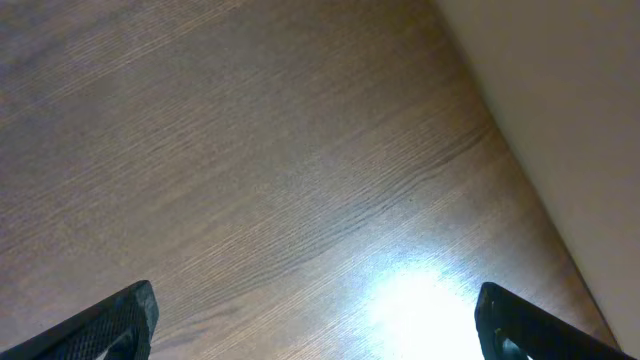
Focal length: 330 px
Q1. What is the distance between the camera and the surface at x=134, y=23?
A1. About 32.9 centimeters

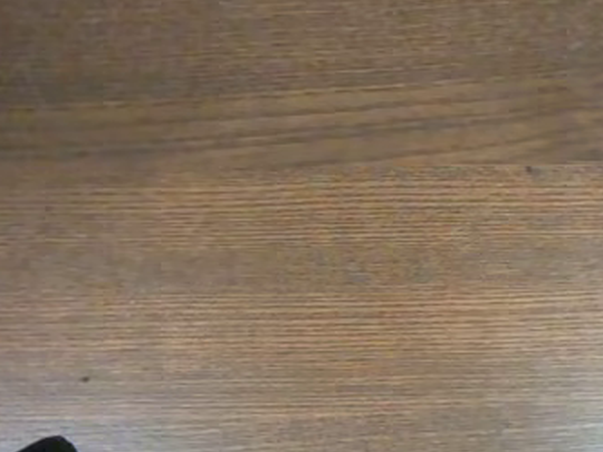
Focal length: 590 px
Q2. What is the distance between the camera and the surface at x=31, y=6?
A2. About 26.4 centimeters

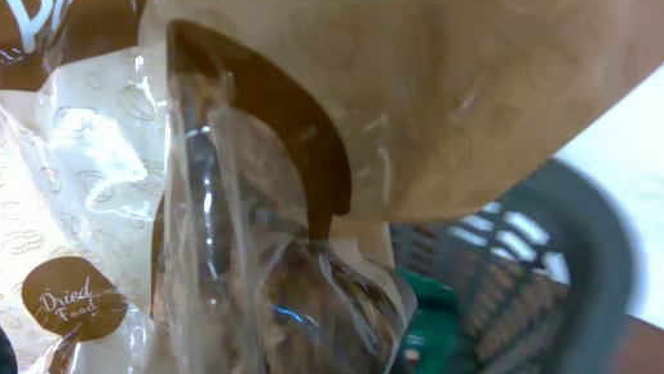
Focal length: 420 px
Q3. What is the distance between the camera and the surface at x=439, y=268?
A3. About 38.5 centimeters

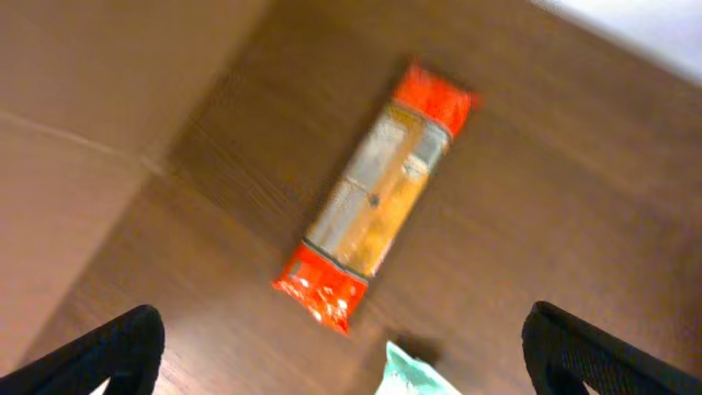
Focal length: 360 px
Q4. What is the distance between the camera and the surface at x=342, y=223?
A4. About 38.1 centimeters

